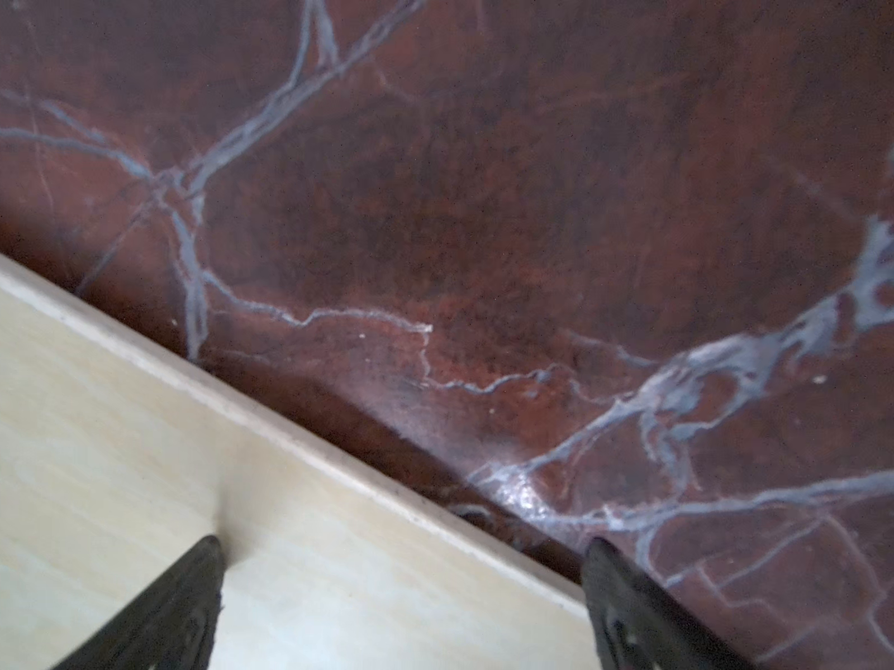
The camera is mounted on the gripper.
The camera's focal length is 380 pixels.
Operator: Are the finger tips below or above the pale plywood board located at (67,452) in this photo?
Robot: below
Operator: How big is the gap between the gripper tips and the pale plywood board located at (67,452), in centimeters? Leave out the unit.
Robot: 9.7
